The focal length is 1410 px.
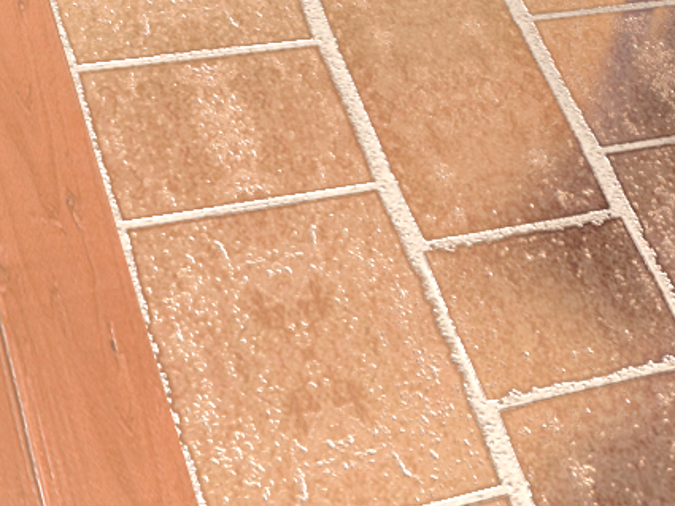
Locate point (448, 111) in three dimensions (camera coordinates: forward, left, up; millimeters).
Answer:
(2317, -184, 234)

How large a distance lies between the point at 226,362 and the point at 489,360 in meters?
0.39

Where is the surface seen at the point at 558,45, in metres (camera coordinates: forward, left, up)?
(2.46, -0.39, 0.37)

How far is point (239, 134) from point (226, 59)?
15 cm

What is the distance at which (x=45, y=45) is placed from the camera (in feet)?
7.23

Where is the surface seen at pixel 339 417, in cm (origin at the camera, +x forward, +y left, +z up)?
(196, 0, -23)

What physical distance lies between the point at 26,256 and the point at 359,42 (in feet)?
2.30

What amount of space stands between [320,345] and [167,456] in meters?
0.28

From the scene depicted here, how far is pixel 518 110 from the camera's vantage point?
2353mm

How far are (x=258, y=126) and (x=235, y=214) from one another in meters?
0.18

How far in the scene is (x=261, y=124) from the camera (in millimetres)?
2212

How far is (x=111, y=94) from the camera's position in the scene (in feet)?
7.15

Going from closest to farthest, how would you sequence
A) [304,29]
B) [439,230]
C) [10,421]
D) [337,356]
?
[10,421] → [337,356] → [439,230] → [304,29]

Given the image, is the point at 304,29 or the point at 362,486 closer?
the point at 362,486

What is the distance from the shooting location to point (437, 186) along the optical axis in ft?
7.30

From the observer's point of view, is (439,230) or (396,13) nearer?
(439,230)

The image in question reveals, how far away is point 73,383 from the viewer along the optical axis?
190 cm

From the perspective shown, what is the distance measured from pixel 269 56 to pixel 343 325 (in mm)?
511

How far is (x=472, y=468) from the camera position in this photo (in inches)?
77.3

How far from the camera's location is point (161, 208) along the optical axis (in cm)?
208

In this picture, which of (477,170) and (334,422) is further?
(477,170)

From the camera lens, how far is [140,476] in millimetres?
1850

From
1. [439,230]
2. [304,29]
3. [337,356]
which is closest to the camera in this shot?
[337,356]
